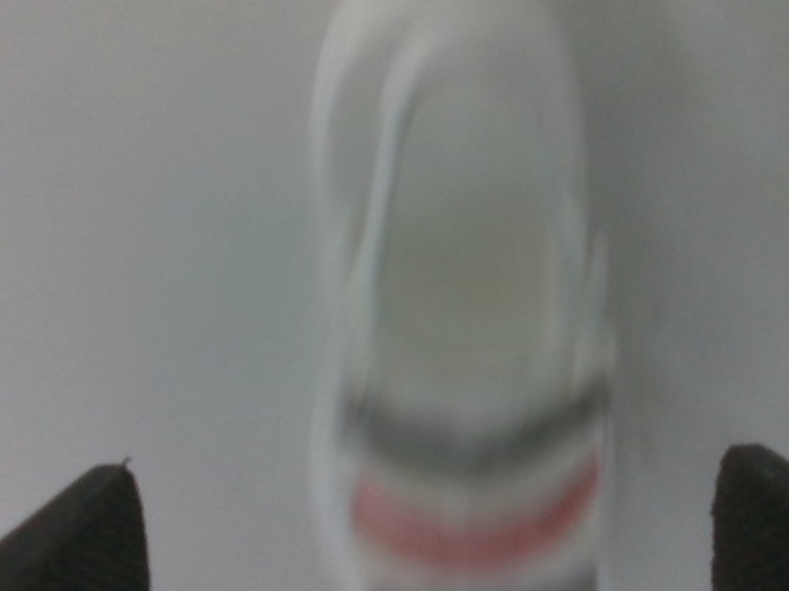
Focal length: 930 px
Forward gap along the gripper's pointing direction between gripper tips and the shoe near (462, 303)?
6.2 centimeters
